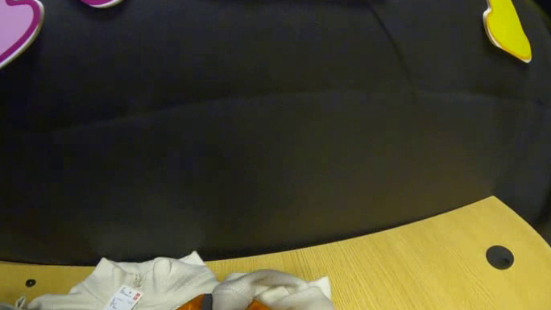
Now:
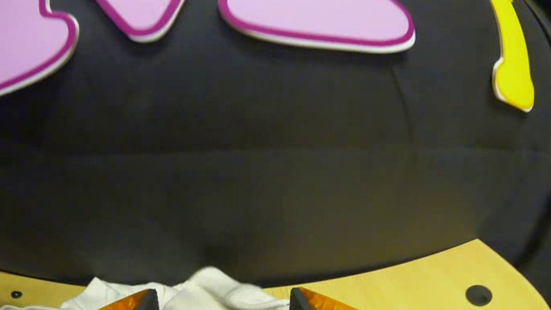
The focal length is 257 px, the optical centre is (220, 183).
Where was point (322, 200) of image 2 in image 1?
[322, 152]
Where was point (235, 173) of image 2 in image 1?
[223, 128]
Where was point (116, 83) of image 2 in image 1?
[87, 52]
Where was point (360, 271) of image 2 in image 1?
[375, 230]
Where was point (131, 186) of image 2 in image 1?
[119, 154]
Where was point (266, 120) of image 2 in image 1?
[245, 68]
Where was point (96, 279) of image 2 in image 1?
[104, 260]
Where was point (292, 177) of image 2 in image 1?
[284, 127]
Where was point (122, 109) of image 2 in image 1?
[98, 77]
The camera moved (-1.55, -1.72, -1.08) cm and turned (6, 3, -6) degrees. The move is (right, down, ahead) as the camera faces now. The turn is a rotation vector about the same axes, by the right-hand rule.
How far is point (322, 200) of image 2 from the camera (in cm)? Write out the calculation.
Match in image 1: (322, 152)
Lens distortion: too large to triangulate
Depth by eye: about 21.6 cm
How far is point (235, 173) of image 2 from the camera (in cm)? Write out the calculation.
Match in image 1: (223, 128)
Lens distortion: too large to triangulate
Depth by eye: about 19.7 cm
